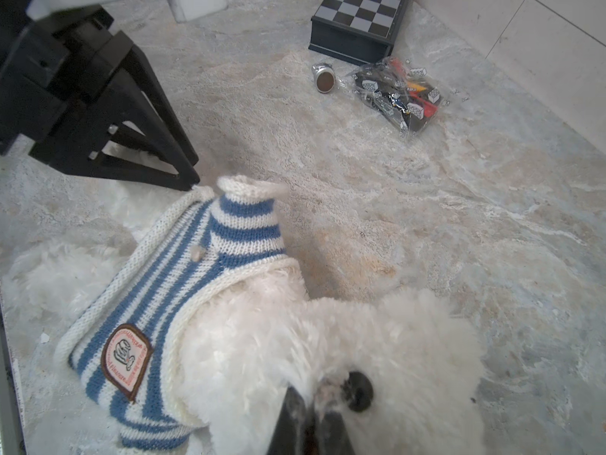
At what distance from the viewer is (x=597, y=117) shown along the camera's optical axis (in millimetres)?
388

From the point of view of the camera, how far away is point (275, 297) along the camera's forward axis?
0.133 metres

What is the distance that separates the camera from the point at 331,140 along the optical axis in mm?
338

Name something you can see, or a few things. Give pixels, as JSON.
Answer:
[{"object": "bear", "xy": [405, 335]}]

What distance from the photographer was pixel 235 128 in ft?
1.096

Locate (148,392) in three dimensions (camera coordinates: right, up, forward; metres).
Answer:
(-0.084, -0.084, 0.134)

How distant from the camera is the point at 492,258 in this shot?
0.917ft

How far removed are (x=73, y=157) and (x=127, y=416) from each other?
0.144 metres

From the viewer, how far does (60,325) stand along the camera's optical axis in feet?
0.711

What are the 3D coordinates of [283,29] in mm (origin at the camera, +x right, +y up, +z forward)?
(-32, 301, 440)

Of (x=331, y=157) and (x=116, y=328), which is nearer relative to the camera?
(x=116, y=328)

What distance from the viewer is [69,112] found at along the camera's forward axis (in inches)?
5.46

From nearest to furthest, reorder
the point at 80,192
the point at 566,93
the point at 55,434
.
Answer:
the point at 55,434 < the point at 80,192 < the point at 566,93

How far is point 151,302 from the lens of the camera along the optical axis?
5.95 inches

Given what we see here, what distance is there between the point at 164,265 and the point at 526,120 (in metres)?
0.504

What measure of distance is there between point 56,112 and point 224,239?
99 millimetres

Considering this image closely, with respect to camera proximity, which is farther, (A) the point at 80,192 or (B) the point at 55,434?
(A) the point at 80,192

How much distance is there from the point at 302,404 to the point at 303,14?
550 millimetres
